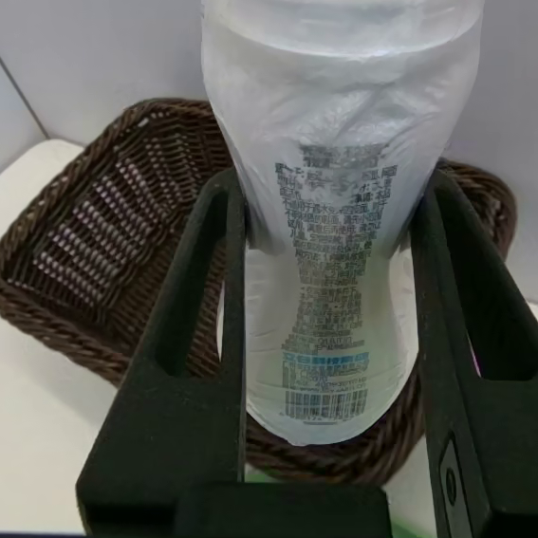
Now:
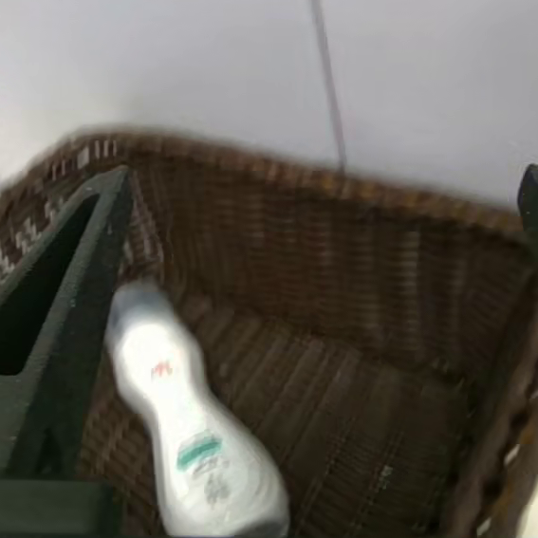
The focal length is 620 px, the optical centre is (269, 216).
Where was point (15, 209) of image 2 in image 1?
[96, 168]
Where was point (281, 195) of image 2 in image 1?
hidden
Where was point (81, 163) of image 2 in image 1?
[143, 129]
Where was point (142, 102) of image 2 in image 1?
[191, 80]
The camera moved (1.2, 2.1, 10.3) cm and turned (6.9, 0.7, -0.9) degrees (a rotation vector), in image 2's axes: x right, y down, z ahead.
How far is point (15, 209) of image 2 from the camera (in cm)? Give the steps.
Same point in image 1: (96, 168)
Lens distortion: small
Without the rotation = (96, 168) rotated by (-6.9, -0.7, 0.9) degrees = (88, 240)
Disparity in x = 88 − 15 = 73 px
Pixels from centre = 88 − 269 = -181 px
Depth = (focal length × move right − pixels from centre × move ahead) ÷ disparity = (620 × 1.2 − (-181) × 10.3) ÷ 73 = (744 − (-1864.3)) ÷ 73 = 2608.3 ÷ 73 = 35.7 cm
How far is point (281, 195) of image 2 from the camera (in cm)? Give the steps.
Same point in image 1: hidden, so can't triangulate
Estimated depth ≈ 30.7 cm
